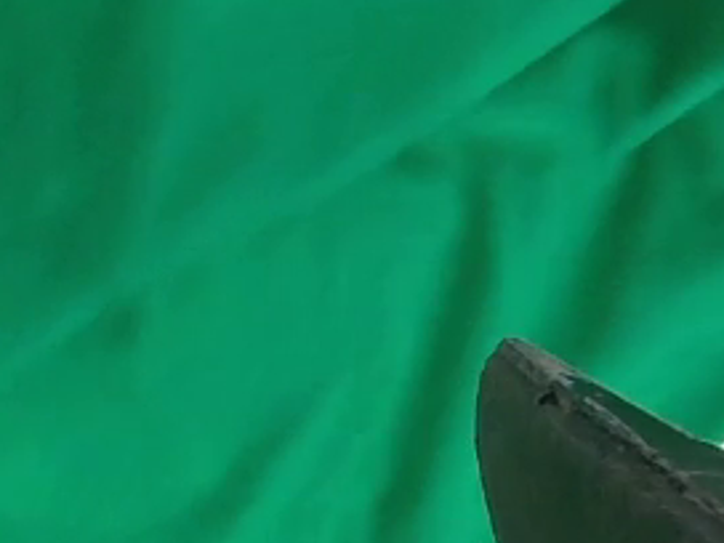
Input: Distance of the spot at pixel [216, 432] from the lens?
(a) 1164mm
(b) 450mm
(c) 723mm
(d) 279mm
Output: d
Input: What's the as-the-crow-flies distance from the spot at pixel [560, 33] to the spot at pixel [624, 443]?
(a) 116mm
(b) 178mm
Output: b
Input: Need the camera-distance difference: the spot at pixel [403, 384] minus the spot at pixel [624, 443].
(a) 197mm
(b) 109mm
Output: a
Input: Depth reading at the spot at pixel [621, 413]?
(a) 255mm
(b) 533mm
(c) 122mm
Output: c
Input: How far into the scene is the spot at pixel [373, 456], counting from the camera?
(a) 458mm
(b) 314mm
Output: b
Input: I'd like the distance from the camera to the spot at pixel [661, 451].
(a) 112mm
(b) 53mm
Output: a
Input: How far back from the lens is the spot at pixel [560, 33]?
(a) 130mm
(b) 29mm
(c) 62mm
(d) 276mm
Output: d
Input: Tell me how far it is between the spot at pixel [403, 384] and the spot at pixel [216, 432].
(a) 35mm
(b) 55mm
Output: b
